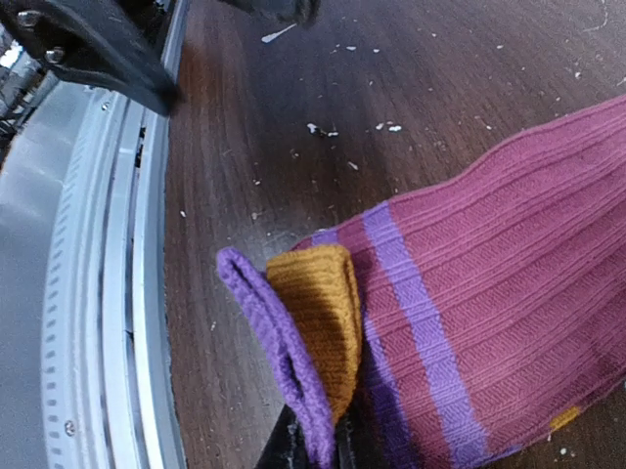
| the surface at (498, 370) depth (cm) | 7.4 |
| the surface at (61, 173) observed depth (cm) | 26.1 |
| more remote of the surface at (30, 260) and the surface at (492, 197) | surface at (30, 260) |
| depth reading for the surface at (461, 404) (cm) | 7.5 |
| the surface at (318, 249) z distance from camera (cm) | 9.2 |
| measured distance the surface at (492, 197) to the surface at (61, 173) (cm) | 35.6 |
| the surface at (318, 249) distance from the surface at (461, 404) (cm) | 5.9 |
